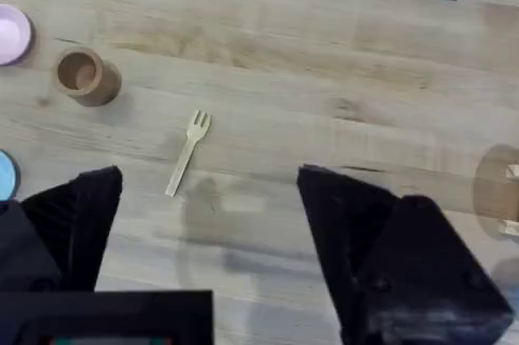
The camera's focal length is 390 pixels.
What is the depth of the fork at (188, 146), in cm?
48.4
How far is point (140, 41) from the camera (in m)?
0.497
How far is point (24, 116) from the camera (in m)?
0.488
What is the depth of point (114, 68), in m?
0.494
